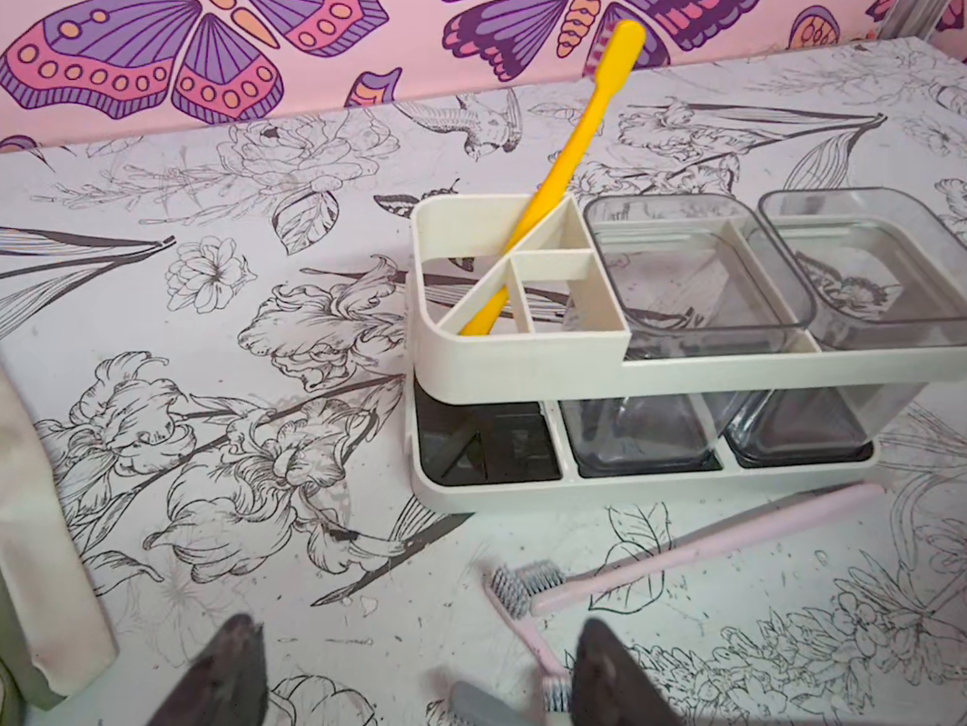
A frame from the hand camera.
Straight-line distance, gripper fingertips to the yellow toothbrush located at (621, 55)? 22.1 cm
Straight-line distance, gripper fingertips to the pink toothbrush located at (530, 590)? 18.9 cm
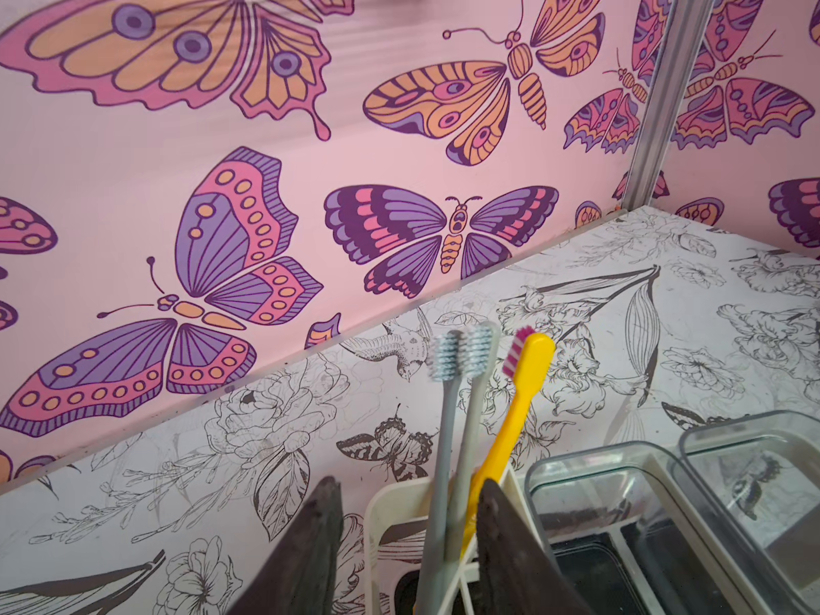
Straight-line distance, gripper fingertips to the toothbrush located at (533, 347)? 6.9 cm
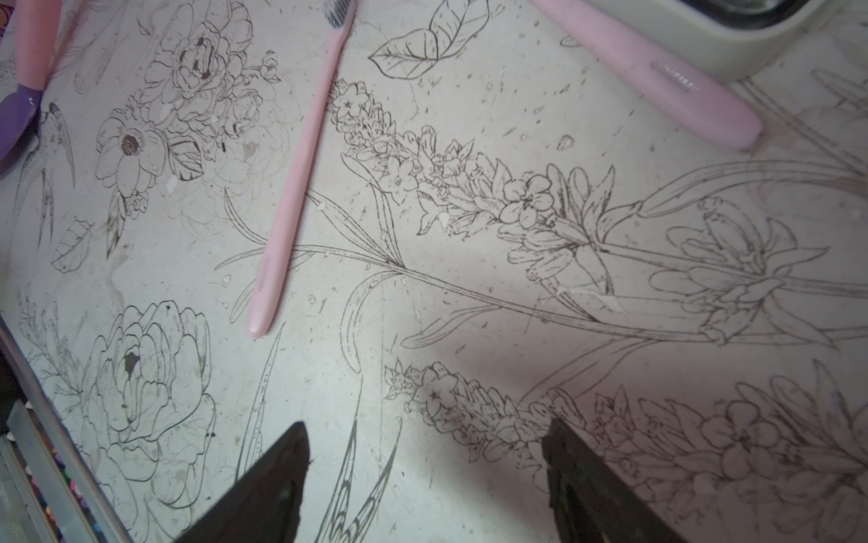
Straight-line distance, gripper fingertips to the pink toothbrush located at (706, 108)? 14.6 cm
